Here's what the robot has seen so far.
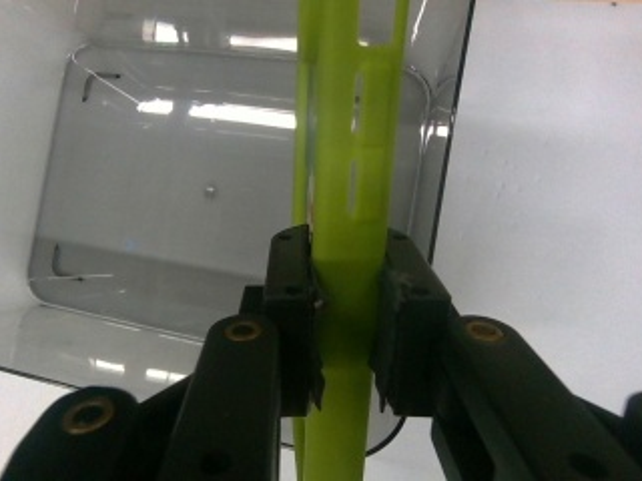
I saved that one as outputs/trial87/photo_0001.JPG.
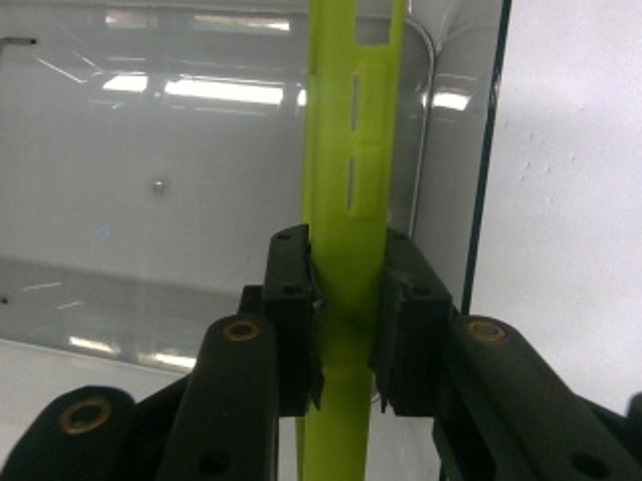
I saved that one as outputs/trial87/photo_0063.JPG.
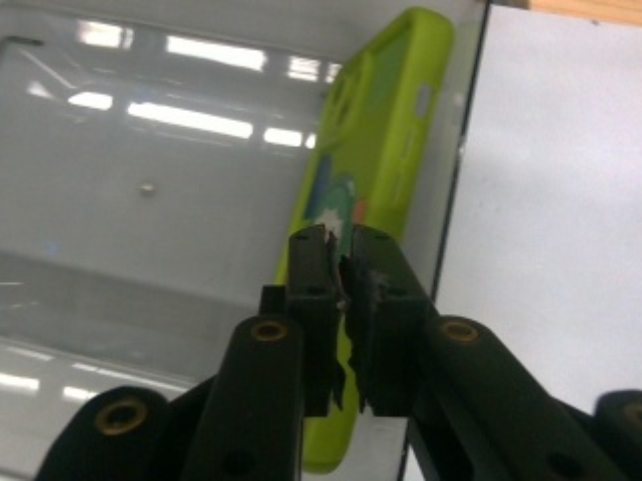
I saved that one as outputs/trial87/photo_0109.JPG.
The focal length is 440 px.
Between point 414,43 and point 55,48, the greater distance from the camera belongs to point 55,48.
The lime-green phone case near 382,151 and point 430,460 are 77 mm apart.
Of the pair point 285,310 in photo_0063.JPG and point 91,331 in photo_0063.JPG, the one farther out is point 91,331 in photo_0063.JPG.
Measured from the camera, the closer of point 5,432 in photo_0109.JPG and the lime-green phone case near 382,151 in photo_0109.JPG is the lime-green phone case near 382,151 in photo_0109.JPG.
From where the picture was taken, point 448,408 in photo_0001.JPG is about 74 mm away.
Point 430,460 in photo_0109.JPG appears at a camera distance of 69 mm.
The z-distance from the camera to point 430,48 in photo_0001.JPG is 235 mm.
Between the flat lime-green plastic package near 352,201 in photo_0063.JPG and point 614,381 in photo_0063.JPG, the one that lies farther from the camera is point 614,381 in photo_0063.JPG.
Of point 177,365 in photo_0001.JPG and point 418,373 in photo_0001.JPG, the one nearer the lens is point 418,373 in photo_0001.JPG.
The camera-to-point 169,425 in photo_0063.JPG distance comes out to 65 mm.
